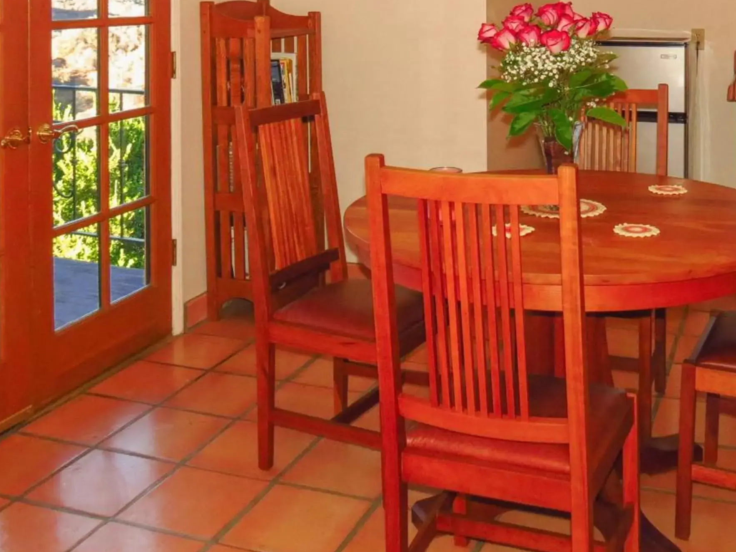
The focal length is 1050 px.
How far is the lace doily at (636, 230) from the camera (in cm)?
246.5
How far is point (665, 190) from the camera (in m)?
2.99
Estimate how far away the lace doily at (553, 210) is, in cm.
271.1
